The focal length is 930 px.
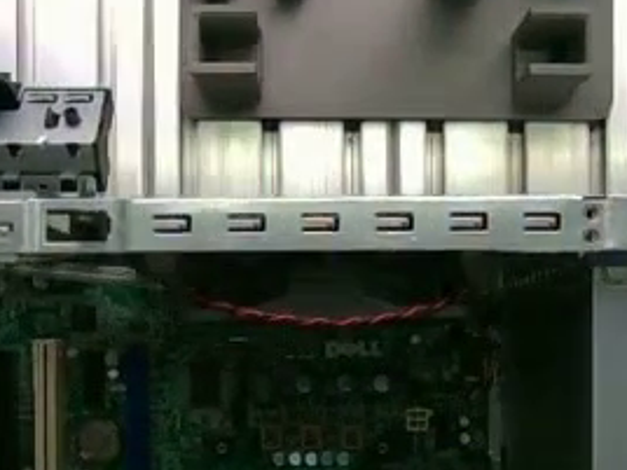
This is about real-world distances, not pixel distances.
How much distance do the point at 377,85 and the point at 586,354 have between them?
203mm

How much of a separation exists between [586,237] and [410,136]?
0.619 ft

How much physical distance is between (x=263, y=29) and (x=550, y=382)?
0.224 metres

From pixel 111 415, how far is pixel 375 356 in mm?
126

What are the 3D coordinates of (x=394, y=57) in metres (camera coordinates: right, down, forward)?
(0.039, -0.084, 0.458)

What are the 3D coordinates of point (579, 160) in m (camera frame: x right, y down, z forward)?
(0.130, -0.036, 0.457)

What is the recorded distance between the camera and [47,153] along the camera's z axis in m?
0.324

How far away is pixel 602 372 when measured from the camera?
0.286m

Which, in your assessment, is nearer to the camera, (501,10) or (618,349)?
(618,349)

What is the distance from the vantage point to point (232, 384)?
0.426m

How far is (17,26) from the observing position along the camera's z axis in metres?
0.469

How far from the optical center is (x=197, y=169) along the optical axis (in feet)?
1.509

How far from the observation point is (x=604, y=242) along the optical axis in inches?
10.89

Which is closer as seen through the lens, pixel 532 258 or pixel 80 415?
pixel 532 258

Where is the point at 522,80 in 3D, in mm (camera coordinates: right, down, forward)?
(95, -69, 429)

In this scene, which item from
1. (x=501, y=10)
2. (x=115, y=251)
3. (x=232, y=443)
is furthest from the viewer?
(x=501, y=10)

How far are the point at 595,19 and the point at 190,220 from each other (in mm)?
270

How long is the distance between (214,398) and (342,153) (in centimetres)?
13.4

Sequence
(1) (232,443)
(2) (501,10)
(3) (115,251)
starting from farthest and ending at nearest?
(2) (501,10) → (1) (232,443) → (3) (115,251)

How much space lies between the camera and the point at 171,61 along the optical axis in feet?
1.528

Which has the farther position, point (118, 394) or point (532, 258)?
point (118, 394)

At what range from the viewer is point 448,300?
29.0cm

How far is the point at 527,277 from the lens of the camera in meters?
0.368
